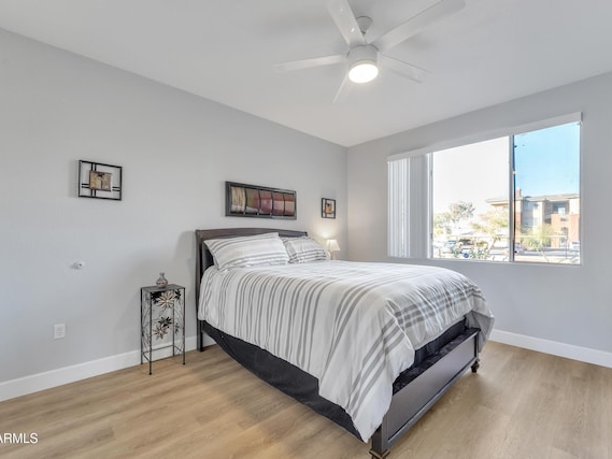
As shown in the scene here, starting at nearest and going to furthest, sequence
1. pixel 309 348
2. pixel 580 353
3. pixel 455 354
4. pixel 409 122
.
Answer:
pixel 309 348
pixel 455 354
pixel 580 353
pixel 409 122

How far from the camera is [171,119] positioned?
2.80 metres

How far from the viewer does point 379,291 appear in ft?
5.10

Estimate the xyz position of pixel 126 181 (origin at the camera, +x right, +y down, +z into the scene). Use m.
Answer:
(-1.60, -0.43, 2.53)

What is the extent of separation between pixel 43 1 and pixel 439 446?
11.7ft

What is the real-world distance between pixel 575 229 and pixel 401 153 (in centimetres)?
206

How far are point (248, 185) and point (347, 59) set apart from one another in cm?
183

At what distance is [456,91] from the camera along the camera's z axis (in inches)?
113

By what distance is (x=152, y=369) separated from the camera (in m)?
2.46

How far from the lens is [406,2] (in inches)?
69.5

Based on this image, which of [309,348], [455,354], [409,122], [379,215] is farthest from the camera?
[379,215]

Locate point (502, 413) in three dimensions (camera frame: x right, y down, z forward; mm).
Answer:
(1274, 1191, 1837)

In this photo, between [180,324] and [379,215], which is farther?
[379,215]

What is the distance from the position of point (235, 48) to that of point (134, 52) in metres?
0.82

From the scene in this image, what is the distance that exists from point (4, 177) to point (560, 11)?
12.9 feet

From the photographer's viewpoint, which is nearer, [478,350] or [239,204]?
[478,350]

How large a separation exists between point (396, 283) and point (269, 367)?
1073 mm

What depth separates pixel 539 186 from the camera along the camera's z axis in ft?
9.67

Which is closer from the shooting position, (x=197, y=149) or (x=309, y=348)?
(x=309, y=348)

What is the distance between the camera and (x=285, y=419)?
1.77m

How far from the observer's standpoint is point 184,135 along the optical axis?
2.89 m

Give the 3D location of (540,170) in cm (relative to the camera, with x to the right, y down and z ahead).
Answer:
(243, -61, 294)

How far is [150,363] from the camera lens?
2337 mm
